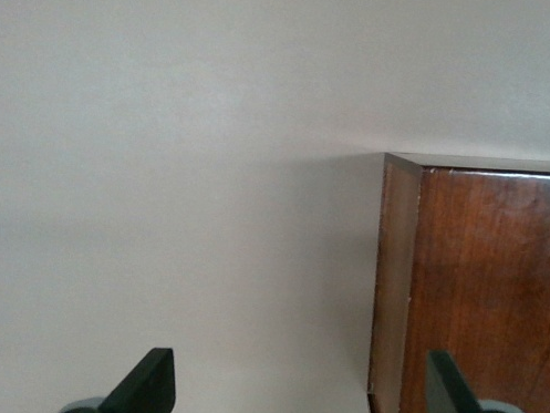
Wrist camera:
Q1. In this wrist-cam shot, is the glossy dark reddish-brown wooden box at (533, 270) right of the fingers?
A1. Yes

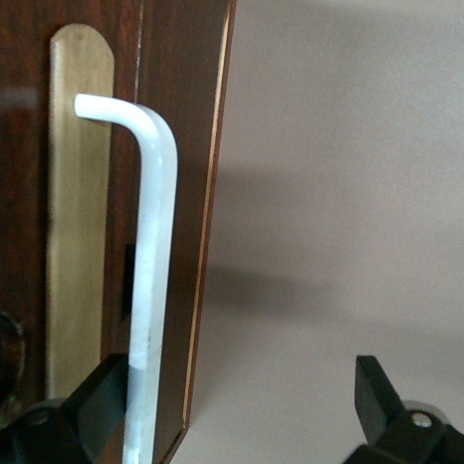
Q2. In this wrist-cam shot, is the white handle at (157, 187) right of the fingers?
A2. No

